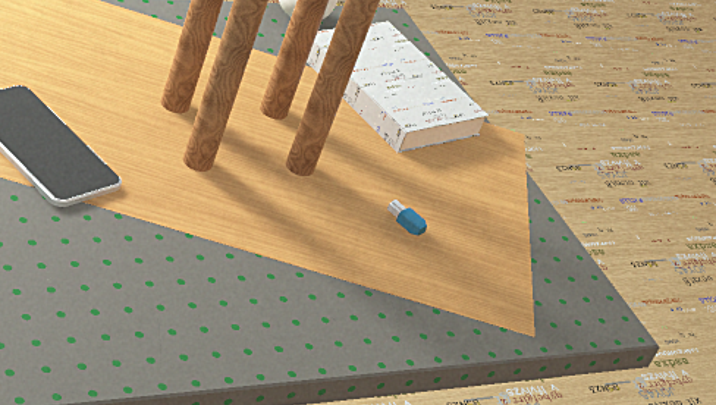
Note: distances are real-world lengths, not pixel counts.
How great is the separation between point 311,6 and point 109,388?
44.9cm

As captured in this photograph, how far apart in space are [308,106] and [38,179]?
10.21 inches

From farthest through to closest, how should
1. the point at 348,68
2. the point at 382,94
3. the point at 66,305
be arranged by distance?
the point at 382,94
the point at 348,68
the point at 66,305

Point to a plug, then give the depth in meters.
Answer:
(408, 217), 1.426 meters

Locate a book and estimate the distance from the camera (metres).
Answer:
(404, 91), 1.574 metres

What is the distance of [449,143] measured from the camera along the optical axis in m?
1.576

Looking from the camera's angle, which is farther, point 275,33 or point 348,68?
point 275,33

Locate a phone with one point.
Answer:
(40, 146)

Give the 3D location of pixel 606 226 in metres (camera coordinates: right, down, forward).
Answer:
(0.444, 0.043, 2.751)

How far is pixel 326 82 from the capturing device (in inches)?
54.55

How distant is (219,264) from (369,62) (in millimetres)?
376

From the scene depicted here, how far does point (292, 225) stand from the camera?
1.382 metres

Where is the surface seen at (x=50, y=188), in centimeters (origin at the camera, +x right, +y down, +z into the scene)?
(-26.1, -1.2, 129.9)

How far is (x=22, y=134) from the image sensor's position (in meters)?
1.345

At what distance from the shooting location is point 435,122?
1546mm

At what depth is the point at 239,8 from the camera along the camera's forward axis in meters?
1.300

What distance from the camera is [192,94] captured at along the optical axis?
1.457m

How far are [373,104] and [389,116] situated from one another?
25mm

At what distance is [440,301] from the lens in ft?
4.479
